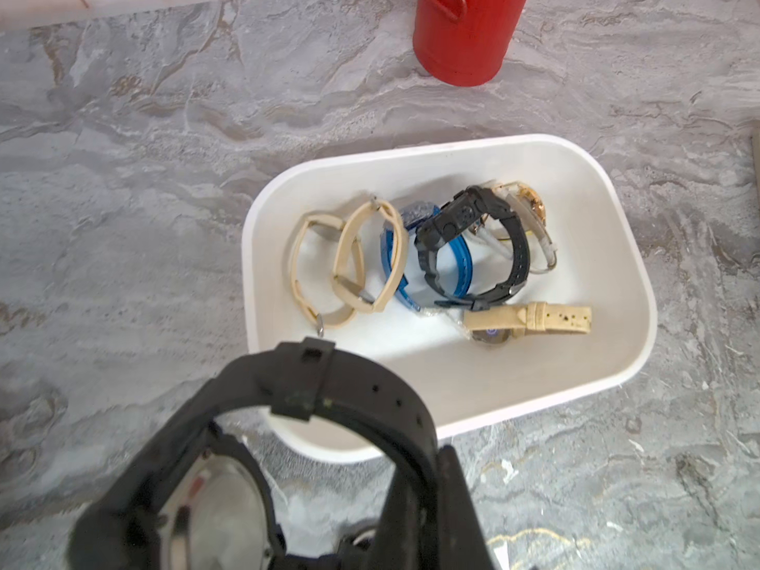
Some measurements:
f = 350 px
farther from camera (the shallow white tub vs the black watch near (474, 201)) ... The shallow white tub.
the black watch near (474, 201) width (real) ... 7.1 cm.
